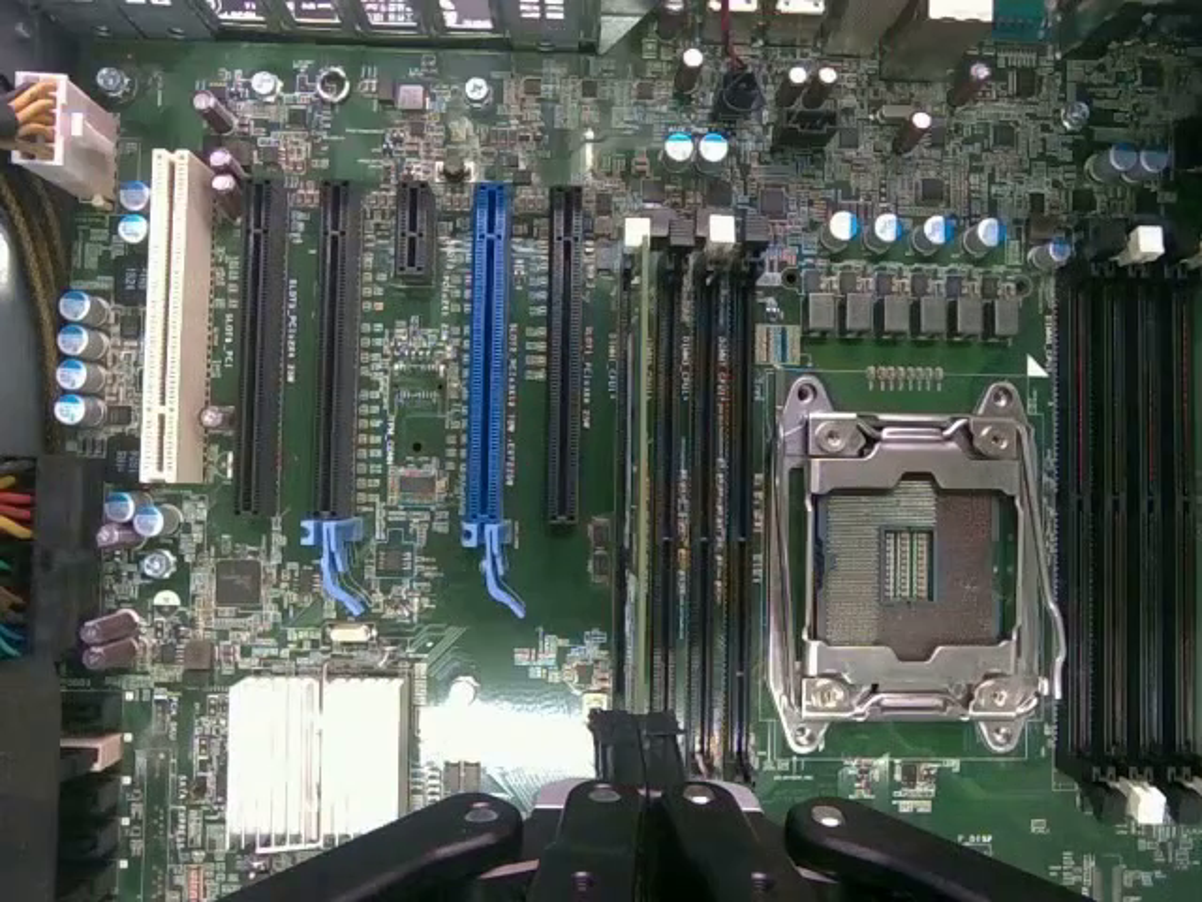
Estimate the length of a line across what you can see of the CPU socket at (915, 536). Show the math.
Real span ≈ 8.3 cm
Endpoints: (915, 416), (915, 720)
Apparent span = 720 - 416 = 304 px
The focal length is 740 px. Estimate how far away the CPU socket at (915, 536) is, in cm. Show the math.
Distance = focal length · real span / apparent span = 740 · 8.3 / 304 = 20.2 cm
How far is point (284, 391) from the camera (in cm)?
20.1
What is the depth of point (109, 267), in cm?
20.1
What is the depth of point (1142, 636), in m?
0.205
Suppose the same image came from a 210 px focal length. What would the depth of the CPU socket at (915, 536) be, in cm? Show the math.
Distance = focal length · real span / apparent span = 210 · 8.3 / 304 = 5.7 cm
